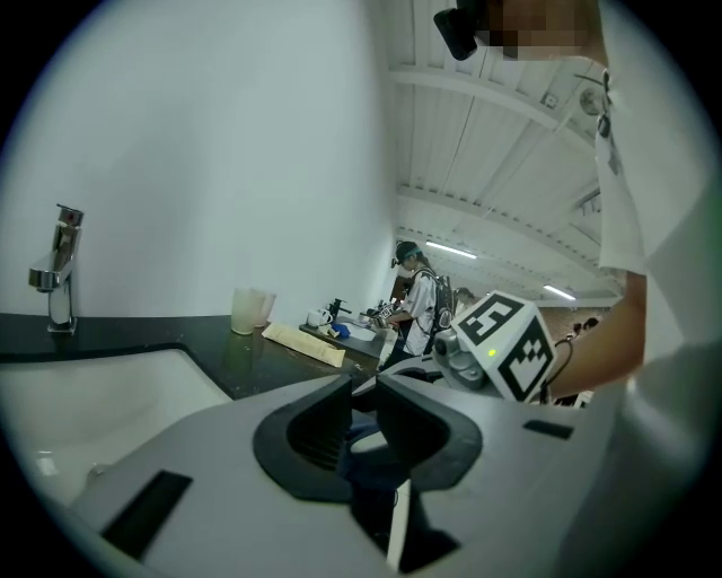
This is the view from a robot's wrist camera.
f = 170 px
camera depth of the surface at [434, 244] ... 133 inches
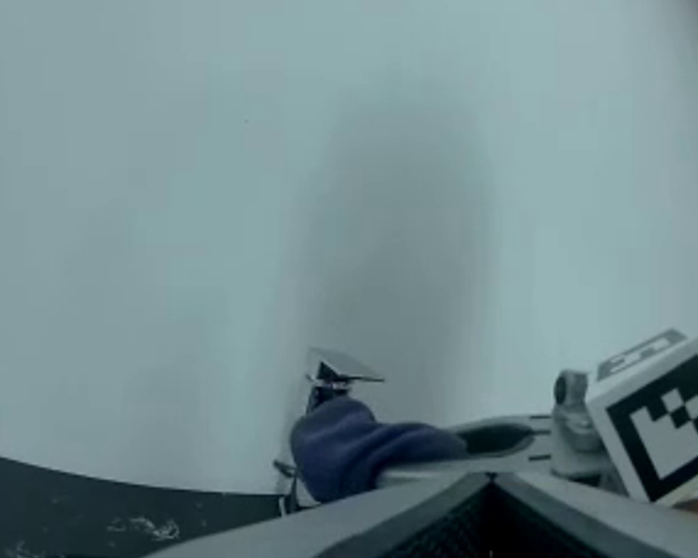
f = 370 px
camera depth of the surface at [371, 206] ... 17 inches
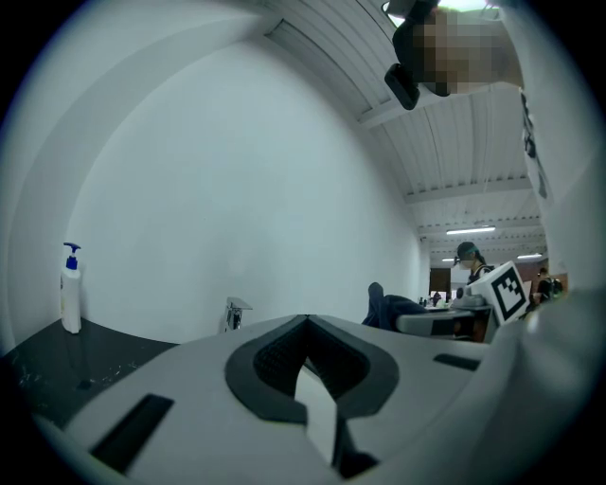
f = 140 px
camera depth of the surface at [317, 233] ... 27 inches
